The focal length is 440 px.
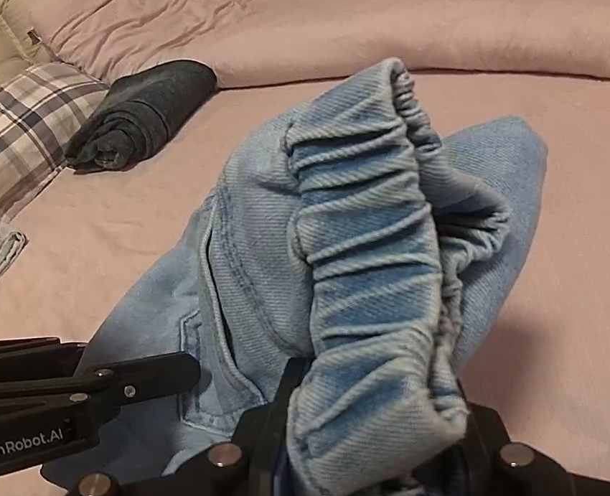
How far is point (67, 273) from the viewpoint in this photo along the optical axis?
0.443 meters

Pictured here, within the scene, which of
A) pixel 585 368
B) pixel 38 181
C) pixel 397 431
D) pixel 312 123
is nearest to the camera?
pixel 397 431

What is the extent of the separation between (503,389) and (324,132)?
0.586 ft

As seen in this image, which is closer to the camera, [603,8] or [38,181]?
[603,8]

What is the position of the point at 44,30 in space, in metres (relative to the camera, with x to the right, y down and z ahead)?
(-0.635, -0.504, 0.819)

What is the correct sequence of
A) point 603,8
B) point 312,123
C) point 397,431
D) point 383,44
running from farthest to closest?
point 383,44 → point 603,8 → point 312,123 → point 397,431

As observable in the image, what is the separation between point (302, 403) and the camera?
96mm

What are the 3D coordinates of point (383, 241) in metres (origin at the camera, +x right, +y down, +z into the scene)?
(0.018, -0.001, 0.098)

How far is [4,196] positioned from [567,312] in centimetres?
81.0

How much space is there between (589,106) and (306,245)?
1.332 feet

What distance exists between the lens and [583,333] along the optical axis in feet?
0.699

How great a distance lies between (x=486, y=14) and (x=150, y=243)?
0.454 metres

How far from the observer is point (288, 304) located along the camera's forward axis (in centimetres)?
11.8

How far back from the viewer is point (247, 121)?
1.819 feet

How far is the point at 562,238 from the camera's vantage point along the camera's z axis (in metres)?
0.265

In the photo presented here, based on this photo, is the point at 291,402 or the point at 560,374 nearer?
the point at 291,402

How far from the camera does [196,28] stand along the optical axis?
842 mm

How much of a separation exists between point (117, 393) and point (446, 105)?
0.411m

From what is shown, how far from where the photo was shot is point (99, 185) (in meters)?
0.581

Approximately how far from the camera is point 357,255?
0.328 ft

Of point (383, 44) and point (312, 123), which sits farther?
point (383, 44)

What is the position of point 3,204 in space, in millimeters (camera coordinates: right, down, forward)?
(-532, -78, 639)

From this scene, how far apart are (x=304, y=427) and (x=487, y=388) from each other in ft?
0.518
